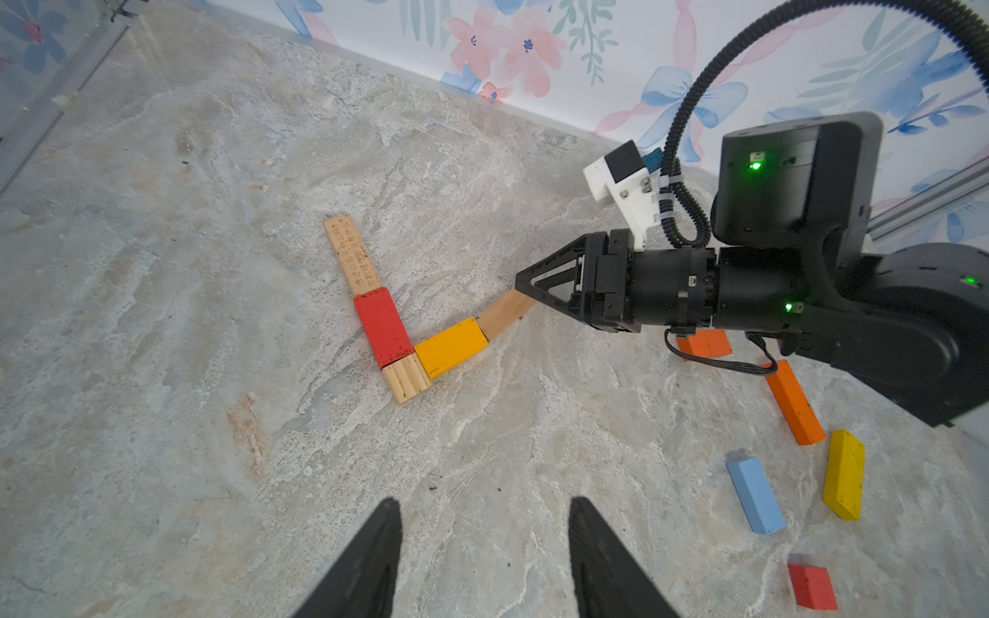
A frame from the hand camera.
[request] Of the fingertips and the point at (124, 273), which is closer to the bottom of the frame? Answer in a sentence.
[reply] The fingertips are closer to the bottom edge than the point at (124, 273).
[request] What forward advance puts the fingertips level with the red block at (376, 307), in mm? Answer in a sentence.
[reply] The red block at (376, 307) lies ahead of the gripper tips, along the gripper axis, by 198 mm.
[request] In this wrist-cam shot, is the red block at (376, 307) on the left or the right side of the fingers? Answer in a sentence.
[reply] In this image, the red block at (376, 307) sits on the gripper's left.
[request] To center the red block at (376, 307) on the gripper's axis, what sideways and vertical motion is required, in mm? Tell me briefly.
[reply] The gripper should go 93 mm left and 38 mm down.
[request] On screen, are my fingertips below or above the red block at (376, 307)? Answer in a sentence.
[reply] The fingertips appear below the red block at (376, 307) in the photo.
